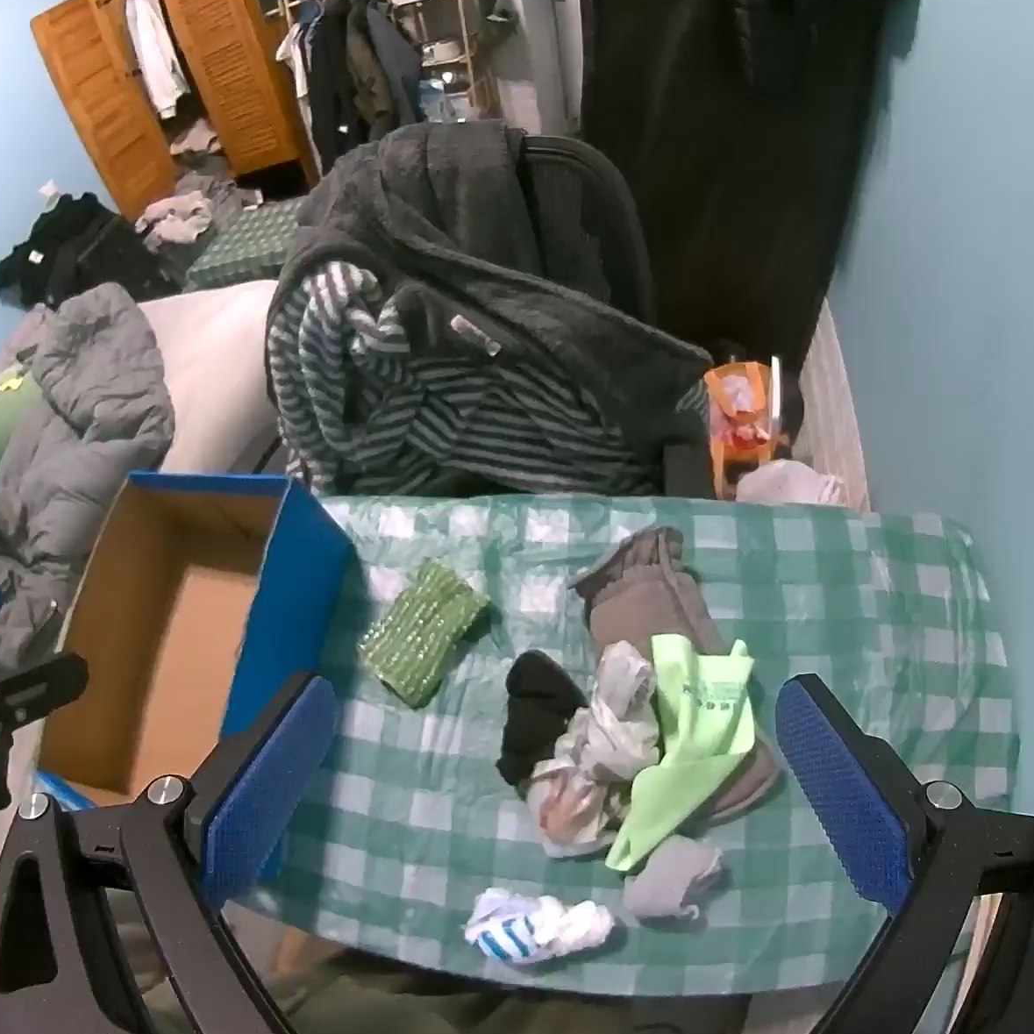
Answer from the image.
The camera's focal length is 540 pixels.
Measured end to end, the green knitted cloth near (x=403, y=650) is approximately 104mm.
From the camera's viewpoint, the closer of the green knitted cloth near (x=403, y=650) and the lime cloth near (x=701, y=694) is the lime cloth.
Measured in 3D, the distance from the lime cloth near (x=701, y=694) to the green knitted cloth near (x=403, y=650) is 223mm.
